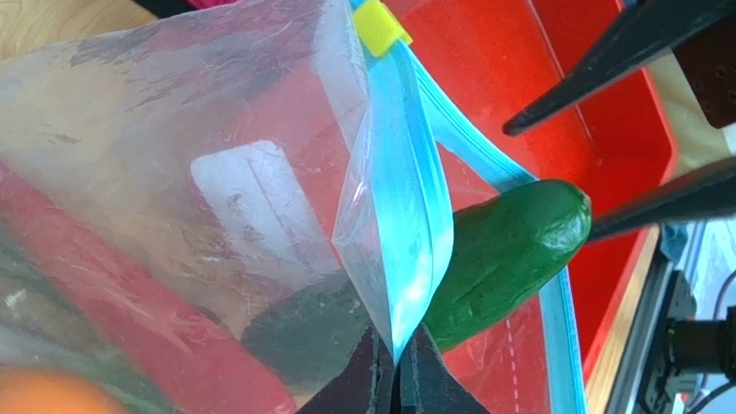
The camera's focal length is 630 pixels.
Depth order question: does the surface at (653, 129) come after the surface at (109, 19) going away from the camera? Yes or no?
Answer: Yes
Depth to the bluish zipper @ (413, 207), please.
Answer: 0.14m
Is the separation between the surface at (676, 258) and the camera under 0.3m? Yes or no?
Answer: No
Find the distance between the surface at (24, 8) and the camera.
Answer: 0.29m
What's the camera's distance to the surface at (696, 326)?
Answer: 0.69m
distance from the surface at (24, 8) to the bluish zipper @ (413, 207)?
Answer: 0.24m
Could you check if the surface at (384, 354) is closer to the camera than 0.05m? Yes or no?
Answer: No
